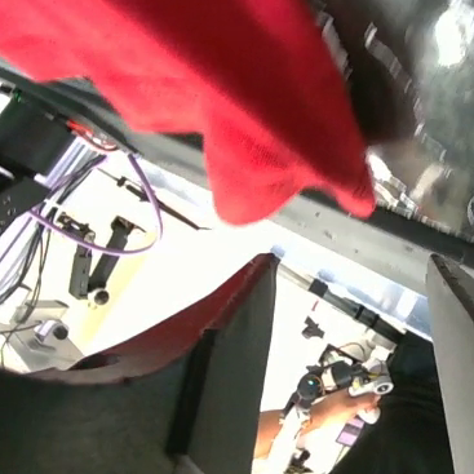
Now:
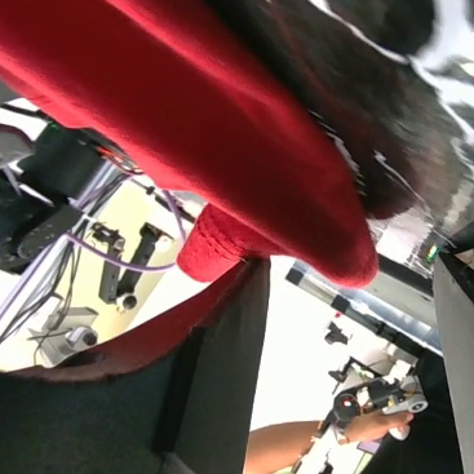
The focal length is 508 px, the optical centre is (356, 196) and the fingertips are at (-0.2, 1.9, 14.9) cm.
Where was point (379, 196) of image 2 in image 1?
[372, 108]
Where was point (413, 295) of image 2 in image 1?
[396, 248]
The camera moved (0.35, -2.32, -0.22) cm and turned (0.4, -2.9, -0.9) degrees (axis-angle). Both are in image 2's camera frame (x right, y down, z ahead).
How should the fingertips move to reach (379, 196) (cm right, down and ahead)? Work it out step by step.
Same point in image 1: (372, 108)
Lens distortion: small
With the camera's turn undone = (372, 108) rotated by (-0.4, 2.9, 0.9) degrees = (399, 112)
Disparity in y = 112 - 196 = -84 px
Pixels from centre = 112 - 196 = -84 px
Depth = (focal length × move down - pixels from centre × move ahead) / disparity = (508 × (-2.32) - (-84) × (-0.22)) / (-84) = (-1178.56 - 18.48) / (-84) = -1197.04 / (-84) = 14.3 cm
Right of the camera = (x - centre x) × depth / focal length = (379 - 356) × 14.3 / 508 = 0.6 cm
Down from the camera = (y - centre y) × depth / focal length = (196 - 196) × 14.3 / 508 = 0.0 cm
Offset = (right, down, depth) - fingertips = (0.6, 0.0, 14.3) - (-0.2, 1.9, 14.9) = (0.8, -1.9, -0.6) cm
If I closed now, would that point be between the fingertips? maybe
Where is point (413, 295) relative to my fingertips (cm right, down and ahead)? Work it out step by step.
Same point in image 1: (396, 248)
Lens distortion: small
With the camera's turn undone = (396, 248) rotated by (-0.4, 2.9, 0.9) degrees = (421, 253)
Disparity in y = 253 - 295 = -42 px
Pixels from centre = 253 - 196 = 57 px
Depth = (focal length × move down - pixels from centre × move ahead) / disparity = (508 × (-2.32) - 57 × (-0.22)) / (-42) = (-1178.56 - (-12.54)) / (-42) = -1166.02 / (-42) = 27.8 cm
Right of the camera = (x - centre x) × depth / focal length = (413 - 356) × 27.8 / 508 = 3.1 cm
Down from the camera = (y - centre y) × depth / focal length = (295 - 196) × 27.8 / 508 = 5.4 cm
Offset = (right, down, depth) - fingertips = (3.1, 5.4, 27.8) - (-0.2, 1.9, 14.9) = (3.3, 3.5, 12.9) cm
If I closed now, would that point be between the fingertips? no
